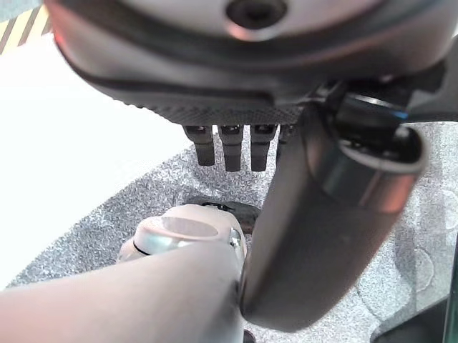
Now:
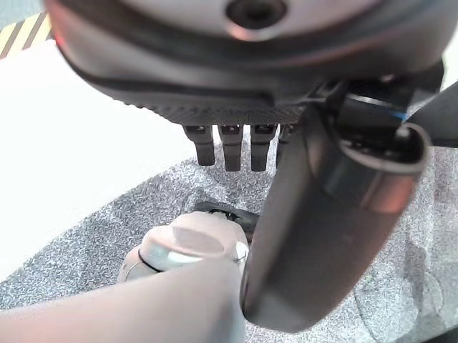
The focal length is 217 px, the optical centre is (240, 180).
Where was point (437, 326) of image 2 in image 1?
[432, 296]
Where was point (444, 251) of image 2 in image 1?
[432, 224]
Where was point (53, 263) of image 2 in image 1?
[47, 272]
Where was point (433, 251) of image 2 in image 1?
[421, 224]
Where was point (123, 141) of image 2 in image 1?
[107, 143]
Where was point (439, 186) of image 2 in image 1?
hidden
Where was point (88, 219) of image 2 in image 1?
[78, 224]
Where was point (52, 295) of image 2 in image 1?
hidden
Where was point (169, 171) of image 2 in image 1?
[157, 170]
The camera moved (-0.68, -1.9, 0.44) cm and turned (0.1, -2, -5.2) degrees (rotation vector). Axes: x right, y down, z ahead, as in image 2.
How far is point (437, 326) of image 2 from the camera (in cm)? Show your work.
Match in image 1: (432, 296)
Lens distortion: small
Corrected for the turn = (432, 296) rotated by (-0.1, 2, 5.2) degrees = (434, 318)
Shift in y = 318 - 326 = -8 px, too small to triangulate
Depth: about 53.6 cm
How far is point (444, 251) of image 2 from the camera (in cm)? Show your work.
Match in image 1: (432, 224)
Lens distortion: small
Corrected for the turn = (432, 224) rotated by (-0.1, 2, 5.2) degrees = (441, 244)
Shift in y = 244 - 251 = -7 px, too small to triangulate
Depth: about 55.4 cm
